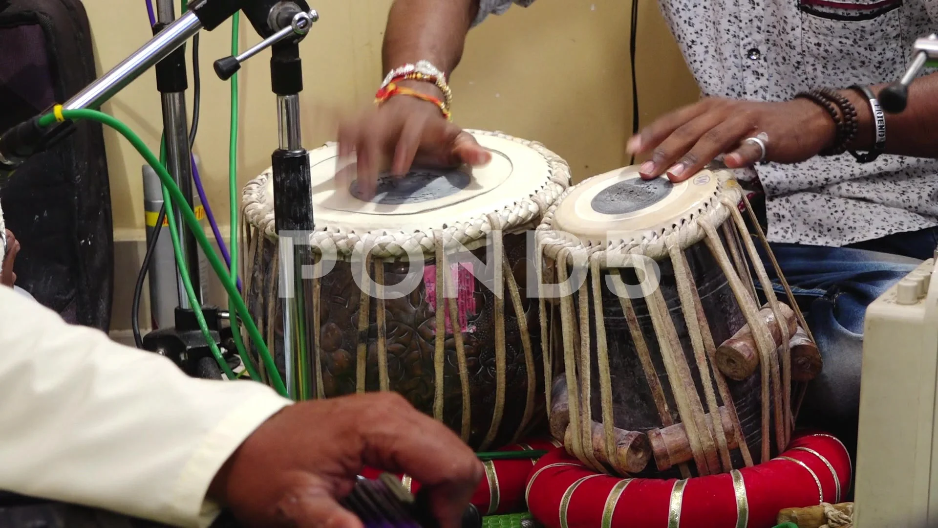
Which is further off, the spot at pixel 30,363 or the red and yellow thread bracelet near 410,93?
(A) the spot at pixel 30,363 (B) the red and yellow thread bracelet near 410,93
(B) the red and yellow thread bracelet near 410,93
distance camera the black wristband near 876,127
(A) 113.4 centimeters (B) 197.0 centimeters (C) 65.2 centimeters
(A) 113.4 centimeters
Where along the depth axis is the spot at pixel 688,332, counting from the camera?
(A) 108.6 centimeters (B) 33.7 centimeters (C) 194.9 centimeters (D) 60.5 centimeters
(A) 108.6 centimeters
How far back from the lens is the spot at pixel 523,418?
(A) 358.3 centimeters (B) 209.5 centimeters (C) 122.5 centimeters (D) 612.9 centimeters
(C) 122.5 centimeters
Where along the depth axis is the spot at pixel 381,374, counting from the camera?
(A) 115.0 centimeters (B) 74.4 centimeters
(A) 115.0 centimeters
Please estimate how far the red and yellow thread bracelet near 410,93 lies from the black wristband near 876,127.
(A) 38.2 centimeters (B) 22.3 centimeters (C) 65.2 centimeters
(A) 38.2 centimeters
